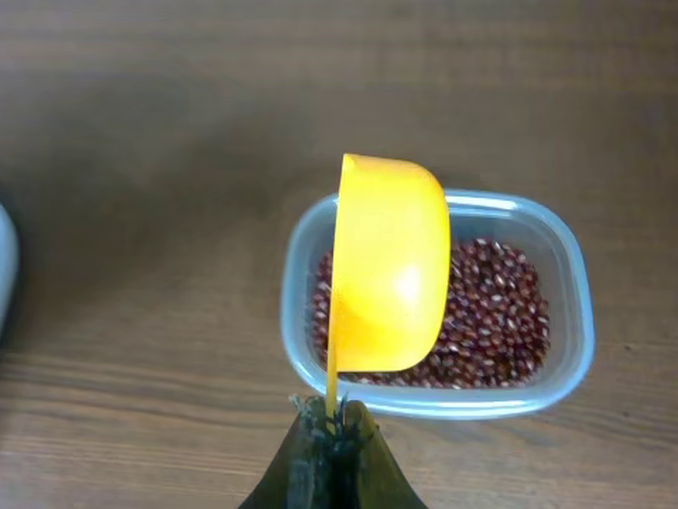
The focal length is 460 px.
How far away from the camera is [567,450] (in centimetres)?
28.2

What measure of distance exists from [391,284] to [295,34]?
0.361 meters

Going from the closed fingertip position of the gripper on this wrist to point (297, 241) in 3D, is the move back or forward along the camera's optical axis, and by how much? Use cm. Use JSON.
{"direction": "forward", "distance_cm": 15.7}

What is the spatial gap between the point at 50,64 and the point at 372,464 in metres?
0.458

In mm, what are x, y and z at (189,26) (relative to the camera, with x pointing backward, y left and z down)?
(-407, 133, -203)

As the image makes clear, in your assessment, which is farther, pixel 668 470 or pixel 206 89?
pixel 206 89

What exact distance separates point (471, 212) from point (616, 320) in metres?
0.140

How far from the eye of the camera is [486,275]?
0.896 ft

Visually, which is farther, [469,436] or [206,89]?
[206,89]

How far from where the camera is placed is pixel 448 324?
0.261 meters

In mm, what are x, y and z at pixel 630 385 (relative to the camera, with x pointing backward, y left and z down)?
(-295, -190, 85)

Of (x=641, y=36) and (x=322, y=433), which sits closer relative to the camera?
(x=322, y=433)

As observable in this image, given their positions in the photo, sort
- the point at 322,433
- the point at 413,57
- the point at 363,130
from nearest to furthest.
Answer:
the point at 322,433 < the point at 363,130 < the point at 413,57

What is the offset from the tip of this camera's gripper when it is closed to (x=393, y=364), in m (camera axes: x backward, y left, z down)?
(-0.017, -0.013, -0.008)

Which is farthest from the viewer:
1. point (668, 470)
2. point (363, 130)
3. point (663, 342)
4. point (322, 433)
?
point (363, 130)

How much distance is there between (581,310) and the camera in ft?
0.769

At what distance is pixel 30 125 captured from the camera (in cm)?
37.1

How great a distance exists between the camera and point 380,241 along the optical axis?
106 mm

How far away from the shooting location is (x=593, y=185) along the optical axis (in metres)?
0.346

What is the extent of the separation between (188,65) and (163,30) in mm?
49

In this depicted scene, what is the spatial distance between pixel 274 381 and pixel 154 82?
26.8cm

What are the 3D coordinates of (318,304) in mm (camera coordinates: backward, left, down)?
(-265, 12, 29)

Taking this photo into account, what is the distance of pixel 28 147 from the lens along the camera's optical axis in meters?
0.364

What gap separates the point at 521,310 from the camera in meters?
0.264

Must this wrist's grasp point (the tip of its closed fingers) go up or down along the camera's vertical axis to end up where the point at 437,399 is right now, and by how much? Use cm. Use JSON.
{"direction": "down", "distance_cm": 3.6}

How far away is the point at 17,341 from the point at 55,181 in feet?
0.404

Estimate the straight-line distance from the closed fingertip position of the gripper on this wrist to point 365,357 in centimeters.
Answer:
1.9
